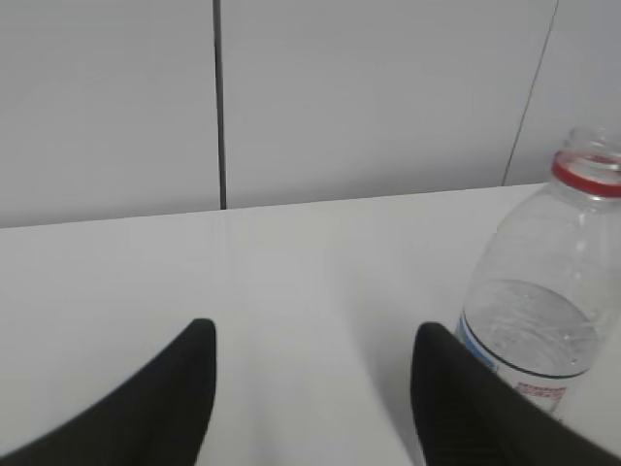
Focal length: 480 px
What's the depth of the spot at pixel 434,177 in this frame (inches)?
24 inches
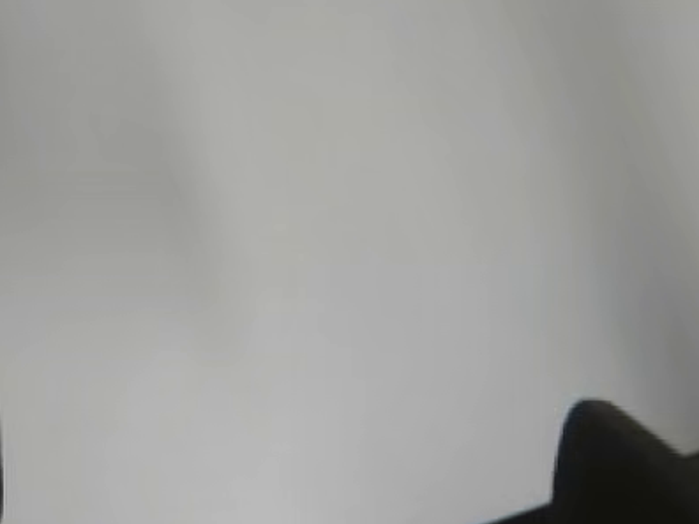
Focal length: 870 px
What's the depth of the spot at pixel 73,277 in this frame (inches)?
12 inches
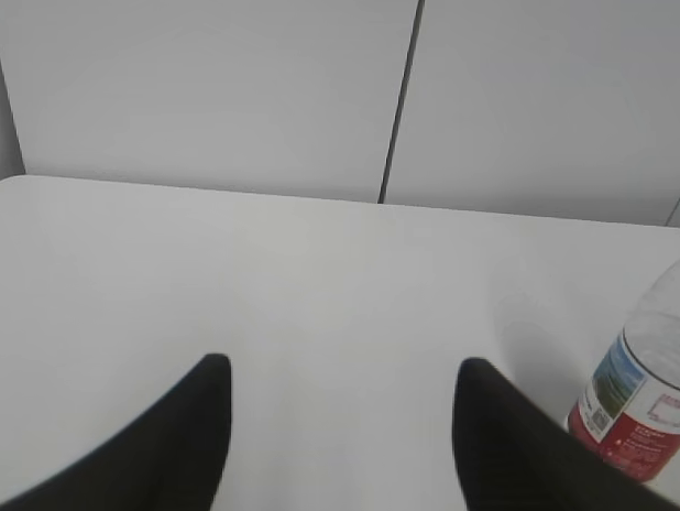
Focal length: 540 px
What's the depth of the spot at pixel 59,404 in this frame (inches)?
15 inches
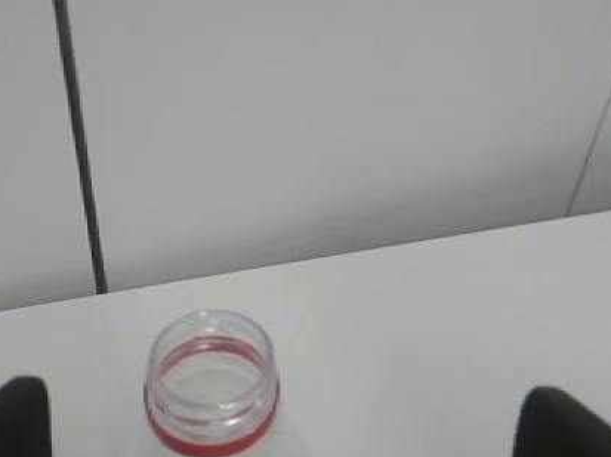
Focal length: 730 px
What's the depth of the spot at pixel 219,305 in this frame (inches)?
19 inches
